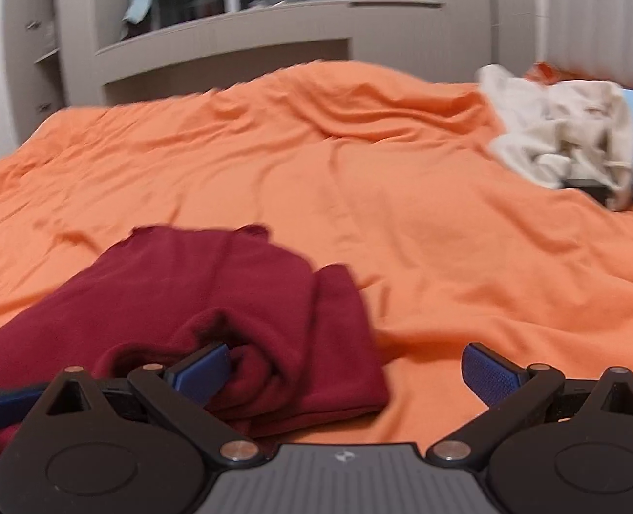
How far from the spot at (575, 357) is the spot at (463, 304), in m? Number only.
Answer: 0.116
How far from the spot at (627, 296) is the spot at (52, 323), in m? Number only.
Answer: 0.435
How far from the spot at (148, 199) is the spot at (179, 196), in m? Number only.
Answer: 0.061
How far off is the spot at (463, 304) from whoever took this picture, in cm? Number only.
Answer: 28.1
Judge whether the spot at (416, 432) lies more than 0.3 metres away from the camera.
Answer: No
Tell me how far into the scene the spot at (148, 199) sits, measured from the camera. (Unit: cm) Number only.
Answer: 53.5
